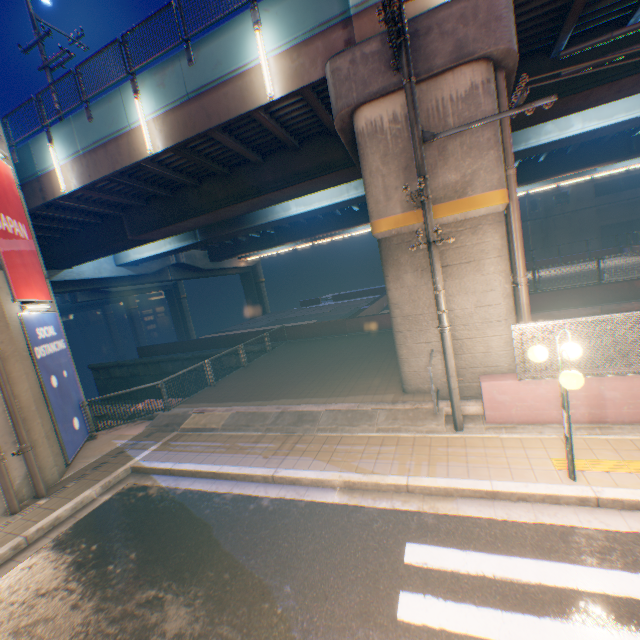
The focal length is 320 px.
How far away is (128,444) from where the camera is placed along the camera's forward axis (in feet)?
32.6

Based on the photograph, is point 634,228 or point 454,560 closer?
point 454,560

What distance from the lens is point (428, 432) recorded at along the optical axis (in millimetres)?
7289

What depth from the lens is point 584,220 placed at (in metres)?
40.0

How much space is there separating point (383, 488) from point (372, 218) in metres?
6.46

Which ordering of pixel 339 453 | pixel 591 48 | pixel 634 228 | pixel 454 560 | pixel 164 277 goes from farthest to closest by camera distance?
pixel 634 228 → pixel 164 277 → pixel 591 48 → pixel 339 453 → pixel 454 560

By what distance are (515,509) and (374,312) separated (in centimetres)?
1971

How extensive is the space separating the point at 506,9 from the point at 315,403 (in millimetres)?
10448

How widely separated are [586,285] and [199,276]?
33.5 m

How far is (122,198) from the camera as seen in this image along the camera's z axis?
15172 millimetres

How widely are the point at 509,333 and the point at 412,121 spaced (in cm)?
542

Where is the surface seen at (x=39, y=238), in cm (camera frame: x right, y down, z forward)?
(-1693, -492, 1931)

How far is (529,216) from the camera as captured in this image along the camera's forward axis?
42281mm

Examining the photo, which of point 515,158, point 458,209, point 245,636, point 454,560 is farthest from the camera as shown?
point 515,158

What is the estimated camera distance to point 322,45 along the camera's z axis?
8.82 m

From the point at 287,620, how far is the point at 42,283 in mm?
11658

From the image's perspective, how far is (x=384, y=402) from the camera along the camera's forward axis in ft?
28.8

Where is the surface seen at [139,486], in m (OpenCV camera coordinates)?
(-4.42, 4.07, 7.83)

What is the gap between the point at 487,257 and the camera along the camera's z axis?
7809mm

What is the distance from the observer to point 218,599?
14.8 feet

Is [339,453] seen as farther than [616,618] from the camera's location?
Yes

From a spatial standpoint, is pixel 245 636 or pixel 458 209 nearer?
pixel 245 636

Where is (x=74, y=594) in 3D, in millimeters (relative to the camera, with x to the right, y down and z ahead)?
(-3890, 4349, 5070)
